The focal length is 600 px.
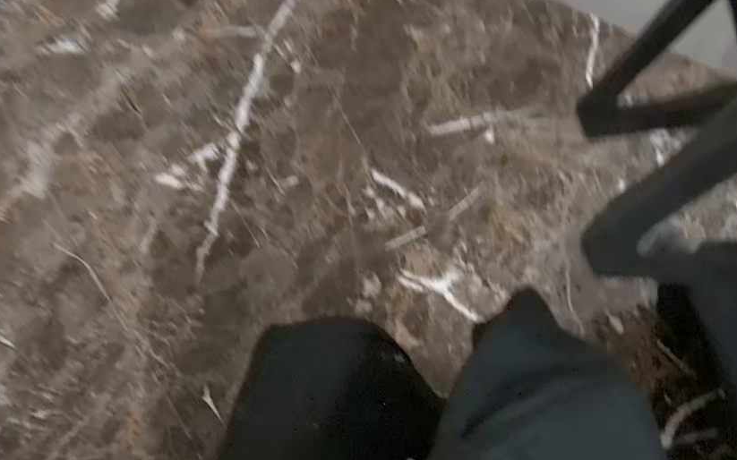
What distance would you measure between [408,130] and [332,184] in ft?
0.23

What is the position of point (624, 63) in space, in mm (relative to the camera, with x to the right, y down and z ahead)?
(99, -58, 254)

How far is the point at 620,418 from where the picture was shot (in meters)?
0.19

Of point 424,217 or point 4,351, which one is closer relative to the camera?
point 4,351

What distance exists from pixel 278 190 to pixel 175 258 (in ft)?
0.25

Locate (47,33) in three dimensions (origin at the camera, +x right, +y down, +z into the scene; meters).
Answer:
(-0.216, -0.118, 0.420)

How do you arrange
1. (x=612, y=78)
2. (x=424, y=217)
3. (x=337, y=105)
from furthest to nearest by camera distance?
(x=337, y=105)
(x=424, y=217)
(x=612, y=78)

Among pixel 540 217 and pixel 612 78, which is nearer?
pixel 612 78

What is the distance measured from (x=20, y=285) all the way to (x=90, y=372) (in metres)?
0.06

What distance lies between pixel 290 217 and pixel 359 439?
0.17 meters

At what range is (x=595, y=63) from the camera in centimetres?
49.1

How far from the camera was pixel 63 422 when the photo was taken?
0.902ft

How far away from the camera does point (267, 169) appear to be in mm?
384

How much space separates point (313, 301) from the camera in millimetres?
336

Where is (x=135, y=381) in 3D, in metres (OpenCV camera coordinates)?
(-0.119, 0.073, 0.293)

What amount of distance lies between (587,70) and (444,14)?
0.11 metres

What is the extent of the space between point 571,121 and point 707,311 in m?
0.19

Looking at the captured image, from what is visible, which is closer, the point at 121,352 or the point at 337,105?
the point at 121,352

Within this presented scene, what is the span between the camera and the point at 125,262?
1.086 ft

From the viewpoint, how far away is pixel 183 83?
414 mm

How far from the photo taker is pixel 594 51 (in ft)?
1.63

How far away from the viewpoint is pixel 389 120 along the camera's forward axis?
1.392 feet

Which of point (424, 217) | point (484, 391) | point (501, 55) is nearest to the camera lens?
point (484, 391)
